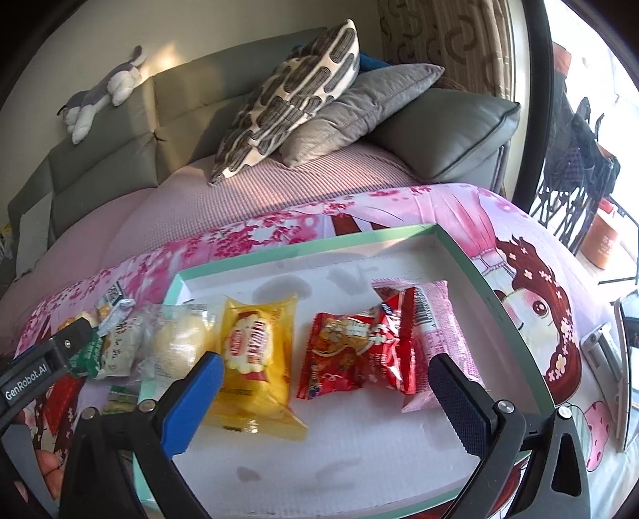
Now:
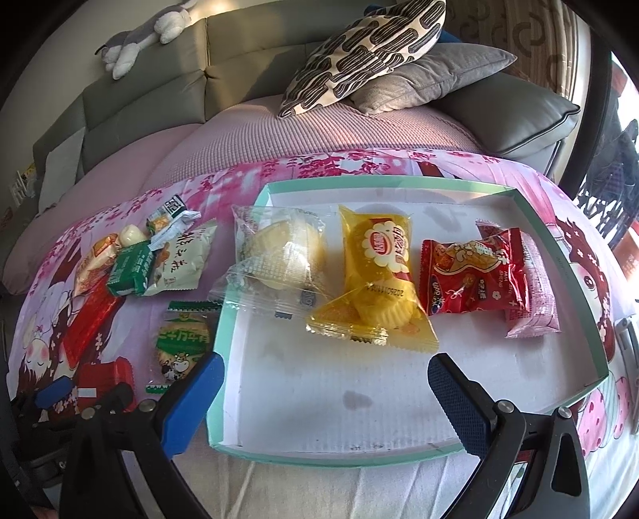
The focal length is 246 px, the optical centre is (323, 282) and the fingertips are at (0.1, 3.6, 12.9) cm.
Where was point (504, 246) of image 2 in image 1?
[386, 318]
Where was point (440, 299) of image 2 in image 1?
[316, 384]
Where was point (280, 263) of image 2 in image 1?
[167, 363]
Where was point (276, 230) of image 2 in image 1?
[165, 333]
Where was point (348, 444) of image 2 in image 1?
[245, 509]
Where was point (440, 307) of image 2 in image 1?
[319, 391]
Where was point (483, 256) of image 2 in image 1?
[353, 338]
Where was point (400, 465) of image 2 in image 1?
out of view
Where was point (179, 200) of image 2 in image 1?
[118, 288]
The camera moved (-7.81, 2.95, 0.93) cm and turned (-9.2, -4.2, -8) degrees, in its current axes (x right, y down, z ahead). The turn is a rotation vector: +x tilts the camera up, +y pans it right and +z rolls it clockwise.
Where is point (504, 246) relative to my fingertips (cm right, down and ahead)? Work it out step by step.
Match in image 1: (386, 318)
Lens distortion: too large to triangulate
Depth by eye ~ 13.6 cm
Right of the camera ~ 12.5 cm
Down from the camera ~ -2.5 cm
Offset = (right, down, depth) - fingertips = (12.5, -2.5, 13.6) - (0.1, 3.6, 12.9) = (12.4, -6.1, 0.7) cm
Would closing now pinch that exact spot? no
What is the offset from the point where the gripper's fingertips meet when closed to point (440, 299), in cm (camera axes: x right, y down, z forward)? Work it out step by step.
Match in image 1: (316, 384)
Lens distortion: too large to triangulate
Depth by eye ~ 15.1 cm
Right of the camera ~ 7.8 cm
Down from the camera ~ 1.2 cm
Offset = (right, down, depth) - fingertips = (7.8, 1.2, 15.1) - (0.1, 3.6, 12.9) = (7.7, -2.4, 2.2) cm
Would closing now pinch that exact spot? no
